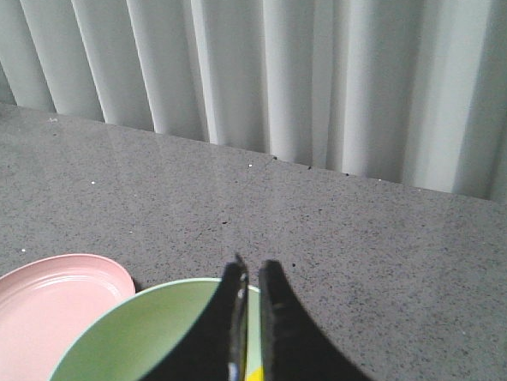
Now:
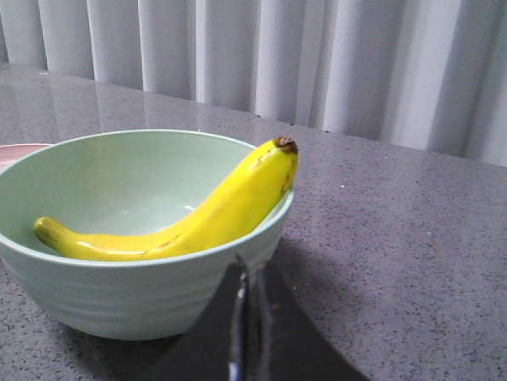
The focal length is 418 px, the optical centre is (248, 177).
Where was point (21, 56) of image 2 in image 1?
[28, 98]
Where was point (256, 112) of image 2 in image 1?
[272, 153]
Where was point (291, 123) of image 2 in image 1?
[309, 167]
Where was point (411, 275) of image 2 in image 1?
out of view
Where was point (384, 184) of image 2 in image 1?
[412, 256]
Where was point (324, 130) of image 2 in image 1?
[343, 172]
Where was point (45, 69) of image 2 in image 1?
[54, 112]
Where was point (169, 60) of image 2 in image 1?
[176, 103]
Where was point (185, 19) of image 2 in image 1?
[187, 63]
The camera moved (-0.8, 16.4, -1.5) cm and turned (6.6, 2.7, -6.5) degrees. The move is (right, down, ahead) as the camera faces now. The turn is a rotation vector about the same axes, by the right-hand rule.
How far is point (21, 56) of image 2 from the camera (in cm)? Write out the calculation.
Same point in image 1: (28, 98)
Lens distortion: small
Corrected for the turn = (28, 98) rotated by (-6.6, -2.7, 6.5) degrees = (14, 120)
Parallax in y = 120 − 56 = 64 px
Pixels from centre = 120 − 177 = -57 px
Depth = (focal length × move down − pixels from centre × move ahead) / parallax = (418 × 16.4 − (-57) × (-1.5)) / 64 = (6855.2 − 85.5) / 64 = 6769.7 / 64 = 105.8 cm
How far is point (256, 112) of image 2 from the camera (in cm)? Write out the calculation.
Same point in image 1: (272, 153)
Lens distortion: small
Corrected for the turn = (272, 153) rotated by (-6.6, -2.7, 6.5) degrees = (252, 203)
Parallax in y = 203 − 112 = 91 px
Pixels from centre = 203 − 177 = 26 px
Depth = (focal length × move down − pixels from centre × move ahead) / parallax = (418 × 16.4 − 26 × (-1.5)) / 91 = (6855.2 − (-39)) / 91 = 6894.2 / 91 = 75.8 cm
